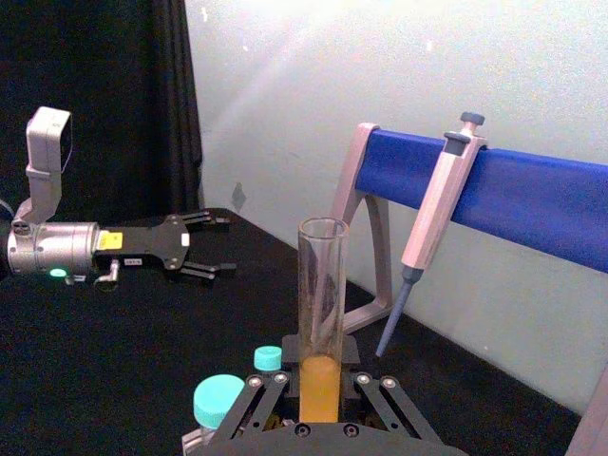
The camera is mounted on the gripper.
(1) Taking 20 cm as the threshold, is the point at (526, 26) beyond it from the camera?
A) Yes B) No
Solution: A
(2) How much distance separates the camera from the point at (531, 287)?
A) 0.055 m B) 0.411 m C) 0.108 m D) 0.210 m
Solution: B
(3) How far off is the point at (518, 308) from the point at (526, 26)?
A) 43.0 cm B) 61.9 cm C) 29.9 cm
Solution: C
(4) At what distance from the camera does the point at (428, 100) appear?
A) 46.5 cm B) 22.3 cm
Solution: A
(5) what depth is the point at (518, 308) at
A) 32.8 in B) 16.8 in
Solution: B
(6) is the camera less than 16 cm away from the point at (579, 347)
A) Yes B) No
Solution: B
